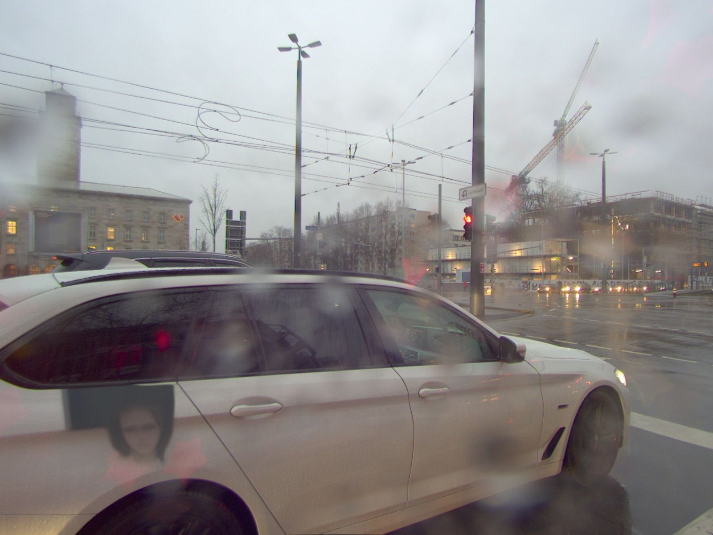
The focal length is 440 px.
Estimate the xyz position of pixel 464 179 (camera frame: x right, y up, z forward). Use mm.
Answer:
(3612, 2859, 14924)

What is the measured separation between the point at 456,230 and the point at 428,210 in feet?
3.89

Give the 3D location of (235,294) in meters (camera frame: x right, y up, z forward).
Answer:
(-0.58, -0.12, 2.08)

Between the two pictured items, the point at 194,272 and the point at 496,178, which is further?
the point at 496,178

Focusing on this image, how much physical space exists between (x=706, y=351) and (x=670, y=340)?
135 cm

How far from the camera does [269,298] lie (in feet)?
7.05

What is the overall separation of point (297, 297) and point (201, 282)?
19.3 inches

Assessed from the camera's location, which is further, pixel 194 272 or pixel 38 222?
pixel 38 222

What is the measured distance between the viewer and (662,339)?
9.72 meters

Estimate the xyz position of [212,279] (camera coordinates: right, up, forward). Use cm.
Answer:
(-67, -5, 201)

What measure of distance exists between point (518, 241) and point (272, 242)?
8301 centimetres

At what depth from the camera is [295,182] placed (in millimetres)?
25362

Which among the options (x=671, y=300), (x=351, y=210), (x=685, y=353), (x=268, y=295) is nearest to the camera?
(x=268, y=295)

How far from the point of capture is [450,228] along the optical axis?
50.2 ft

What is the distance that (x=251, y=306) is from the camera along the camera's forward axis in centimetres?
215

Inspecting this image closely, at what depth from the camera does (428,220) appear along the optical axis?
15534 millimetres

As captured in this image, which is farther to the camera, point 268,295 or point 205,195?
point 205,195

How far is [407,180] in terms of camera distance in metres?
15.3

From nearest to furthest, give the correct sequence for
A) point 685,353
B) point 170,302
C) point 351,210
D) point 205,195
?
point 170,302 → point 685,353 → point 205,195 → point 351,210

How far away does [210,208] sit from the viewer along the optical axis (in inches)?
848

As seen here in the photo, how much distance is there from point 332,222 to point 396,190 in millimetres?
8587

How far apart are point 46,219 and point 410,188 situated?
1802 inches

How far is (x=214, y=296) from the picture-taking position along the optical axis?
6.62ft
